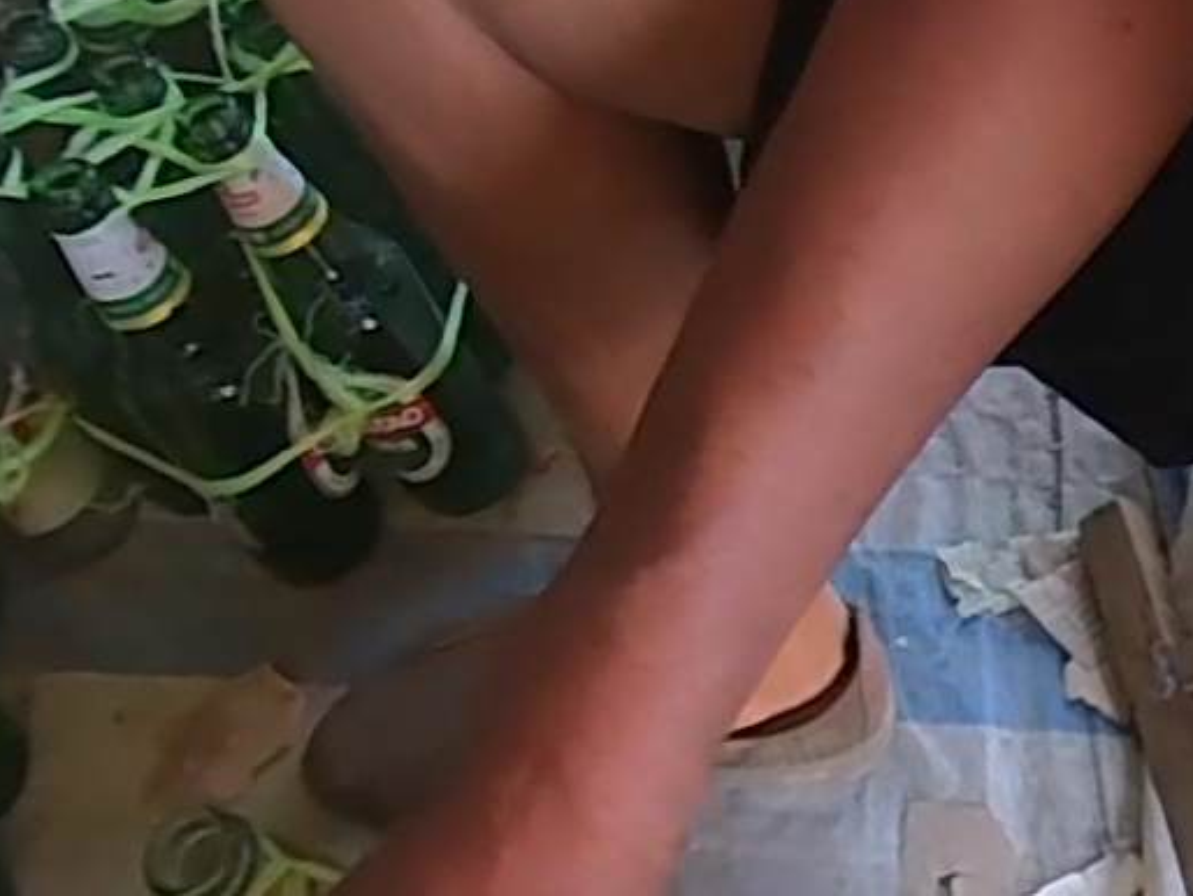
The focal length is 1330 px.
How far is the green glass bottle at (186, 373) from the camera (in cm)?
61.5
